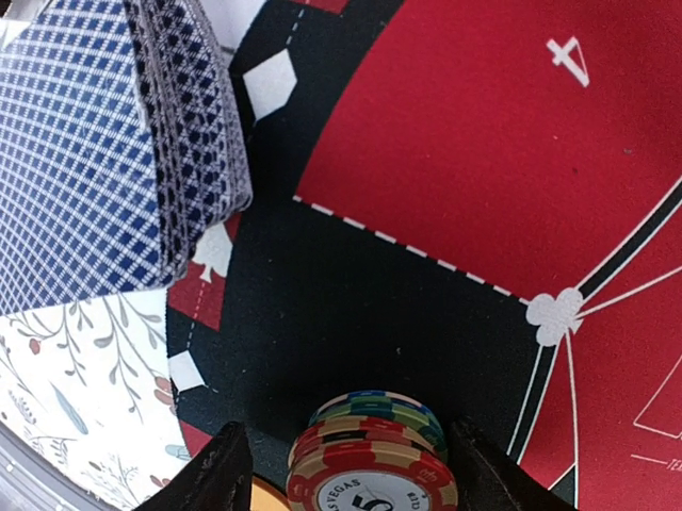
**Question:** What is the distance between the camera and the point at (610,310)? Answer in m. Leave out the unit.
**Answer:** 0.077

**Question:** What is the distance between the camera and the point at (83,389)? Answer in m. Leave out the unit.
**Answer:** 0.114

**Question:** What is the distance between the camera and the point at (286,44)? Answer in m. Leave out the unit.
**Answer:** 0.071

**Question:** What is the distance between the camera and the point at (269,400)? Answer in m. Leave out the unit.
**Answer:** 0.097

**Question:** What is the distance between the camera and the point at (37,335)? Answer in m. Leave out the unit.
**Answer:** 0.111

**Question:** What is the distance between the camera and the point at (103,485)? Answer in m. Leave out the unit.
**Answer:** 0.137

